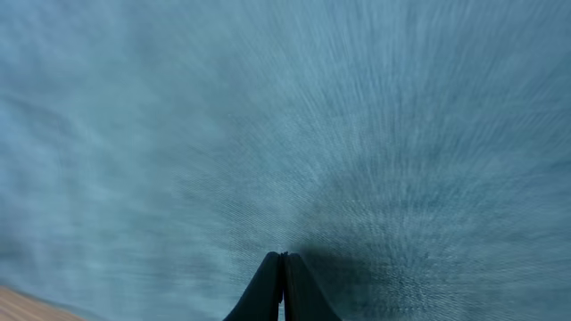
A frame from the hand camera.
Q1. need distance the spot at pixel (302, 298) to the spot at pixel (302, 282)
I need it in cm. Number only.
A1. 0.8

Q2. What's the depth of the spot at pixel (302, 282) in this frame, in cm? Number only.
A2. 7.0

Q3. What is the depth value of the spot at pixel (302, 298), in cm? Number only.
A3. 6.2

